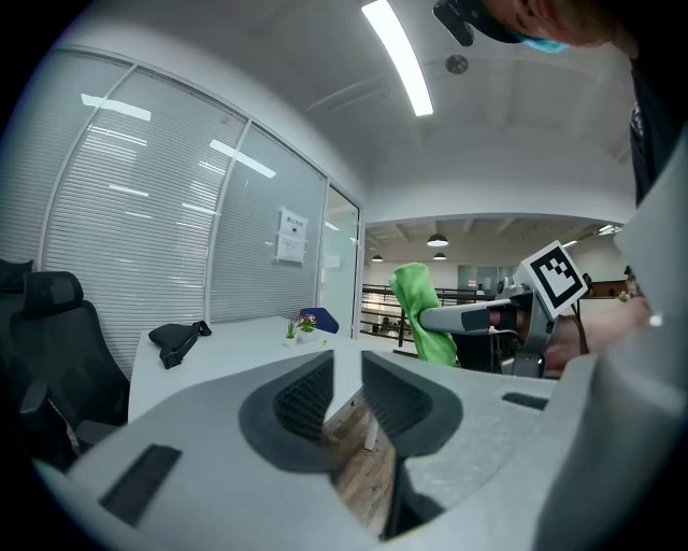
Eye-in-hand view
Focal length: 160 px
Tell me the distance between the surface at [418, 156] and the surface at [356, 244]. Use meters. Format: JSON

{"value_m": 1.94}

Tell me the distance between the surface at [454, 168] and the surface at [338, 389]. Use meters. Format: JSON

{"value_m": 3.10}

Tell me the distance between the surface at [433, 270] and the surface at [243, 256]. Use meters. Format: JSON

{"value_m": 4.85}

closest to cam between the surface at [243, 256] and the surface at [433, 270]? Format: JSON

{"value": "surface at [243, 256]"}

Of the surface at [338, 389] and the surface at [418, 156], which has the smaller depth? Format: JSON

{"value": "surface at [338, 389]"}

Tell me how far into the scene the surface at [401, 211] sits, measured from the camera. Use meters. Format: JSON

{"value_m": 2.47}

